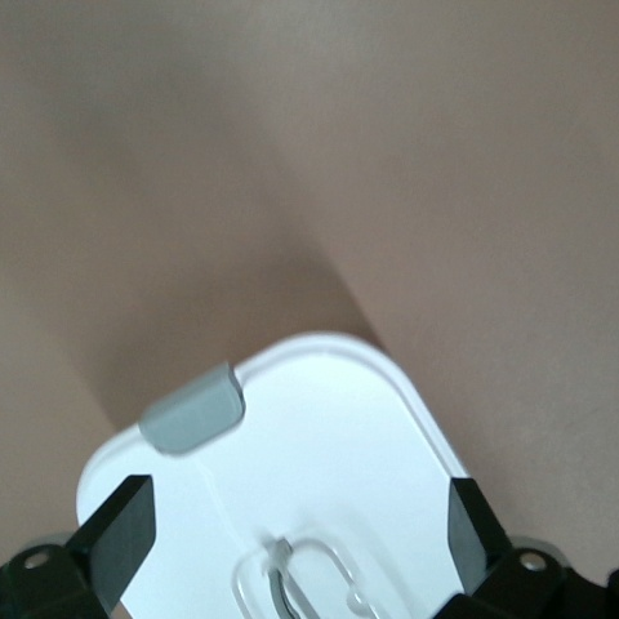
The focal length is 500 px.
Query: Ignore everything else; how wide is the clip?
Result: 36 millimeters
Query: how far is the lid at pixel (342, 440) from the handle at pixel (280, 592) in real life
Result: 104 millimeters
